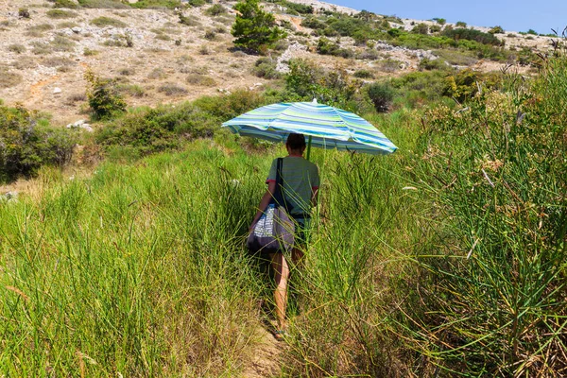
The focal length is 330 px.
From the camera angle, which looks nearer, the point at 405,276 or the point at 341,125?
the point at 405,276

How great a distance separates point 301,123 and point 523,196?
1.56 metres

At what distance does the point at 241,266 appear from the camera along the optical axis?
254cm

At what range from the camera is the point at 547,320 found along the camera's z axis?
129 centimetres

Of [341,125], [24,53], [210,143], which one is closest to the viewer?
[341,125]

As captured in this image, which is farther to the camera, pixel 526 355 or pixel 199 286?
pixel 199 286

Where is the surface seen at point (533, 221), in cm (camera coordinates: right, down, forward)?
(101, 13, 133)

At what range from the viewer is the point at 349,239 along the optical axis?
2066 mm

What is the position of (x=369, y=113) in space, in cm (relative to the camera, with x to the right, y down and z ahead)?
(304, -267, 1179)

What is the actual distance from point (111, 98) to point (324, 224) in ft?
47.4

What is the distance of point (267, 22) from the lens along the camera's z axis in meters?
30.1

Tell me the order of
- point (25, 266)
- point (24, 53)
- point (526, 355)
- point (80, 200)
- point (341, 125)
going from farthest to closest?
point (24, 53) > point (80, 200) > point (341, 125) > point (25, 266) > point (526, 355)

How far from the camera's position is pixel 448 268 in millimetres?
1888

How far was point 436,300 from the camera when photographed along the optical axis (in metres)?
1.77

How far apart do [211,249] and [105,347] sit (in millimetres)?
1069

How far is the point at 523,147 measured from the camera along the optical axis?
149 centimetres

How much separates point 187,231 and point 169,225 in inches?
10.9

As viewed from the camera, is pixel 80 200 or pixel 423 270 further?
pixel 80 200

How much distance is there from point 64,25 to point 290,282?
29438 millimetres

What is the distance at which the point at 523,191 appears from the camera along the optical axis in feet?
4.62

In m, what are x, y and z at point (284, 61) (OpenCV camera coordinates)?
(0.10, -8.88, 23.20)

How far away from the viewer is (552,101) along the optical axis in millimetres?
2115

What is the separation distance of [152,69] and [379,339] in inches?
854
